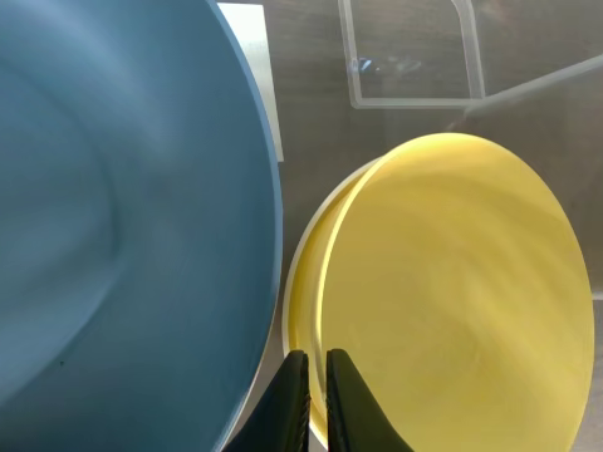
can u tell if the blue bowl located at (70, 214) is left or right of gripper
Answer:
I'd say left.
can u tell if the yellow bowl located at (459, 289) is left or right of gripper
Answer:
I'd say right.
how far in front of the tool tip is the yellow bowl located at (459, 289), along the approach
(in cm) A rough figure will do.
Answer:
6 cm along the approach axis.
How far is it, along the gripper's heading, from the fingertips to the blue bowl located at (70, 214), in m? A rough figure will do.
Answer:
0.05 m ahead.
